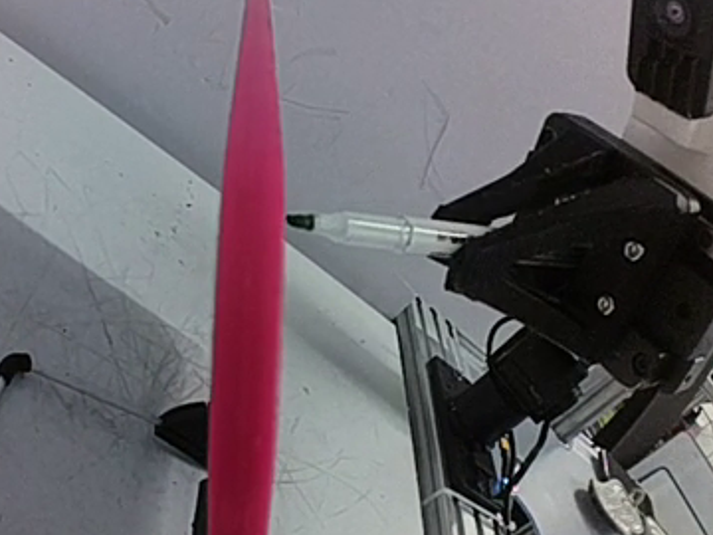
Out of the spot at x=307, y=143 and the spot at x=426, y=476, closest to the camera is the spot at x=426, y=476.
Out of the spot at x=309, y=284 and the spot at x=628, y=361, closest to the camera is the spot at x=628, y=361.
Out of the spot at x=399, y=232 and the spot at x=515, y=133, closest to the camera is the spot at x=399, y=232.
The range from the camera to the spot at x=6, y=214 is 41.7 cm.
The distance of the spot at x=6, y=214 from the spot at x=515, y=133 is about 52.8 cm.
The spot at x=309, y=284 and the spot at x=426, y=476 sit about 23.5 cm from each other.
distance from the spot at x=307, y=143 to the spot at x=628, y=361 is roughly 53.8 cm
